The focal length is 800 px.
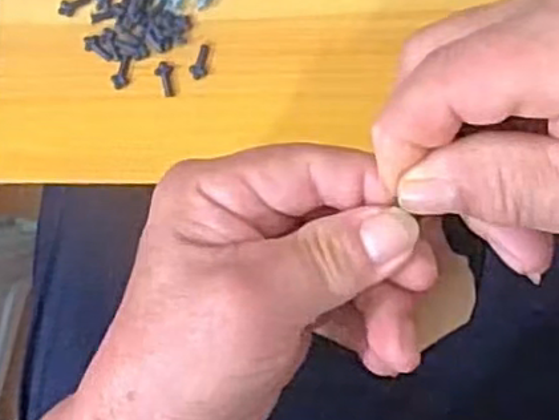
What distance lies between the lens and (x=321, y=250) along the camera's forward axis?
243 mm

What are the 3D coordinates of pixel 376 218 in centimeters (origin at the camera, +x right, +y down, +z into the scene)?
(2.9, 0.2, 24.5)

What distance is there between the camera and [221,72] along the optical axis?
45.0 cm

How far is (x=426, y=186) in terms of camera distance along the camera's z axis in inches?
8.84

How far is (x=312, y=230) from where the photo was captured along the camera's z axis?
0.25 m

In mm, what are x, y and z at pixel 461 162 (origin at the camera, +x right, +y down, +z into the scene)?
(49, -13, 220)

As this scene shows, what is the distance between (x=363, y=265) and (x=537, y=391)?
0.24m

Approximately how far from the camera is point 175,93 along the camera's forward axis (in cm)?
45.1

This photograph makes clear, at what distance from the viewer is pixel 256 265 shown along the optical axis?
0.24m

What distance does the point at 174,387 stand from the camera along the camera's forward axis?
24.1 centimetres

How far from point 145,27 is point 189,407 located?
27.1cm

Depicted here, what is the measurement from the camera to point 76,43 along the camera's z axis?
454mm

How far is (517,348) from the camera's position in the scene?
0.45m

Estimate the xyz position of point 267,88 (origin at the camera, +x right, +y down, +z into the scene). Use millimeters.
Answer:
(-7, -70, 448)

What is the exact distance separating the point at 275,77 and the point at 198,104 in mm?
47
